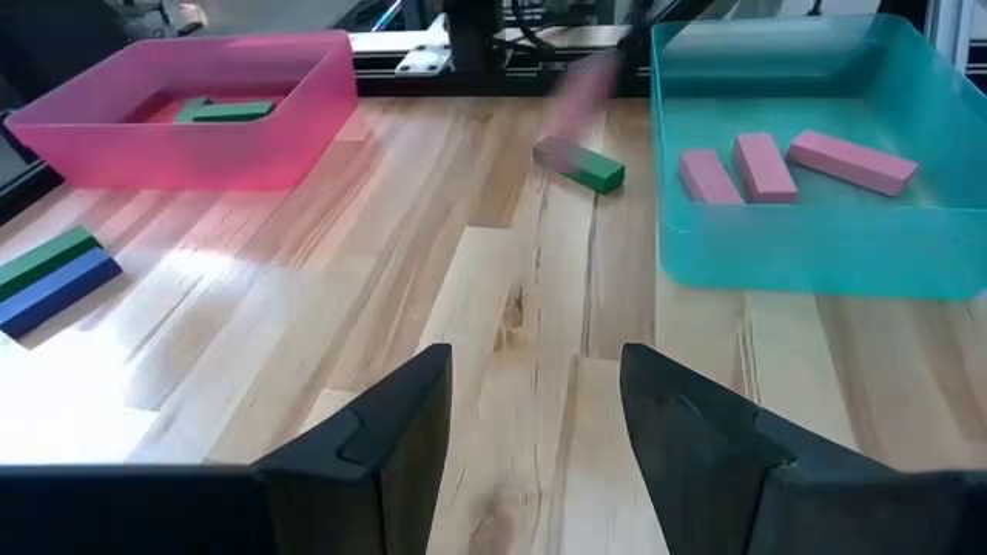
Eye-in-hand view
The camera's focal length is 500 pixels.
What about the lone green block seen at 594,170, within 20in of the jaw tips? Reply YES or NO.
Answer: YES
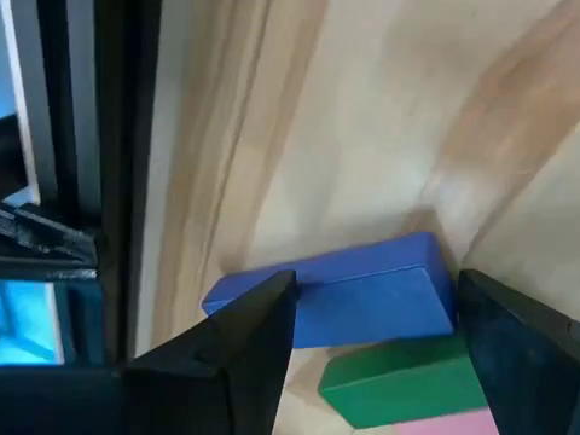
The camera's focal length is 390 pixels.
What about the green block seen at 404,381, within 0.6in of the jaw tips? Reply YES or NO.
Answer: NO
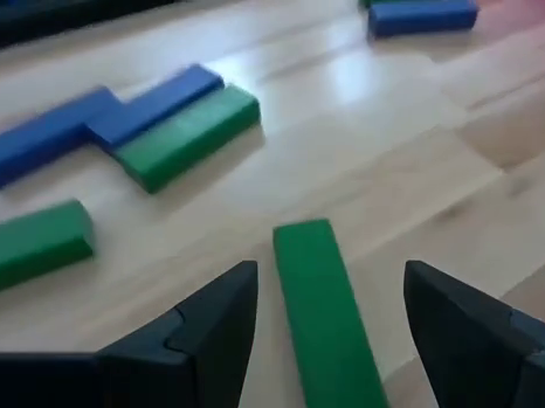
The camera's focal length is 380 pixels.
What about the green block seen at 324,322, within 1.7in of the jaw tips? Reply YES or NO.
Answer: YES
